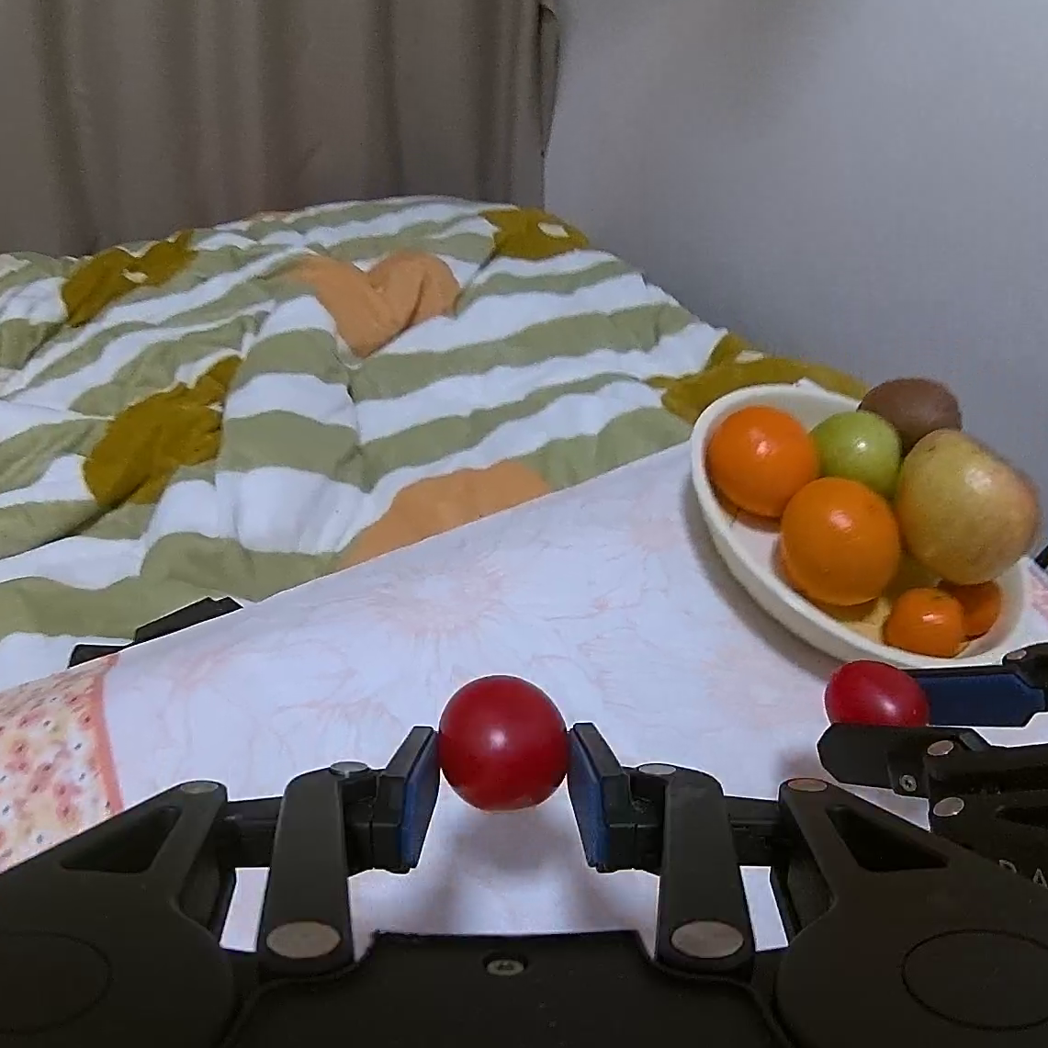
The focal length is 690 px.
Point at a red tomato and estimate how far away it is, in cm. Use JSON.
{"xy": [504, 737], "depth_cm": 14.4}
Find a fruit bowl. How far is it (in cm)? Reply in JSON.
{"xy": [840, 642], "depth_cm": 25.1}
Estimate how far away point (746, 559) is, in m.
0.269
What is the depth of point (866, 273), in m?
0.752
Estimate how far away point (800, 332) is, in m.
0.892
